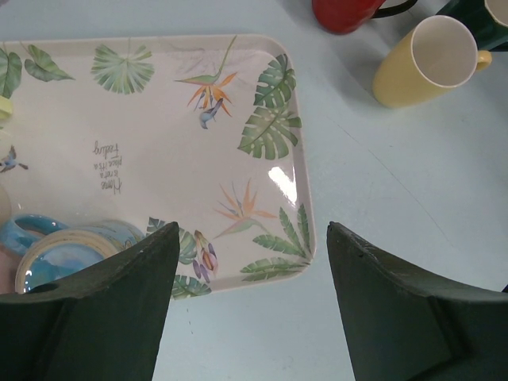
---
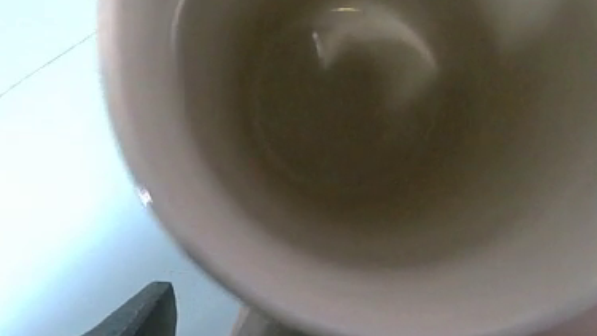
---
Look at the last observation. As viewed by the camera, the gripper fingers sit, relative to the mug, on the left.
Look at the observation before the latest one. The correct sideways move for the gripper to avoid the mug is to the left.
